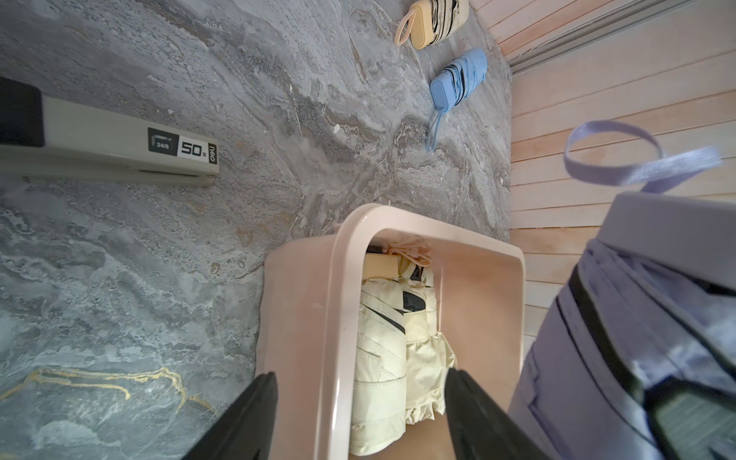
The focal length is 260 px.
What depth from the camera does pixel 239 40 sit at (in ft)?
0.72

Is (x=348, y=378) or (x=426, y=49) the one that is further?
(x=426, y=49)

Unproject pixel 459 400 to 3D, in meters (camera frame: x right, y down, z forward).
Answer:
(0.031, 0.049, 0.082)

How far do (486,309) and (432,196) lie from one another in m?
0.18

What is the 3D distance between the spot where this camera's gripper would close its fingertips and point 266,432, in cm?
3.4

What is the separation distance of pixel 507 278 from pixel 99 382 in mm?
377

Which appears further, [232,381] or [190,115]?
[232,381]

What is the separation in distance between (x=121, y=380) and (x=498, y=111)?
0.79m

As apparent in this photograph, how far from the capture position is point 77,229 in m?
0.16

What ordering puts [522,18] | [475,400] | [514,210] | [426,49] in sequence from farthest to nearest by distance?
[514,210] → [522,18] → [426,49] → [475,400]

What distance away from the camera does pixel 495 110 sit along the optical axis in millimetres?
630

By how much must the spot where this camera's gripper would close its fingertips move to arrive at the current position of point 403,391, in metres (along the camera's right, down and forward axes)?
(0.038, 0.080, 0.136)

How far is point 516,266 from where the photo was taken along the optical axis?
0.30 meters

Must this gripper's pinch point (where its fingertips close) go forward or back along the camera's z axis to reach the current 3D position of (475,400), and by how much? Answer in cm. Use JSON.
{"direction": "back", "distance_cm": 2.1}

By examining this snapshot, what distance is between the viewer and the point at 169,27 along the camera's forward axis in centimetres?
18.7

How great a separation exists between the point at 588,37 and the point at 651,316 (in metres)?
0.83

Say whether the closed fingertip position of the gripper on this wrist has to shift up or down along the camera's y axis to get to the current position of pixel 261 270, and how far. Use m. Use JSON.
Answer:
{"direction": "up", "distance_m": 0.021}

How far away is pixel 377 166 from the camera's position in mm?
339

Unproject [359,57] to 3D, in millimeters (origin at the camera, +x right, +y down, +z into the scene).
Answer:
(-2, -204, 314)

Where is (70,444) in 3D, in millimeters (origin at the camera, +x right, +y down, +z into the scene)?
(-175, 118, 154)

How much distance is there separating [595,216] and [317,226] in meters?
0.70

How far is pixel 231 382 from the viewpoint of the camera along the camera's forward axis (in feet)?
0.71

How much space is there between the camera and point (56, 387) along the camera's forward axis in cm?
15.0

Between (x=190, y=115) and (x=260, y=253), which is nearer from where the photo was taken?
(x=190, y=115)

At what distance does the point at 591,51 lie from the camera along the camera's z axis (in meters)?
0.62

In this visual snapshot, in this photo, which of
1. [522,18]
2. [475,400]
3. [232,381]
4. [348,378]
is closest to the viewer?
[475,400]
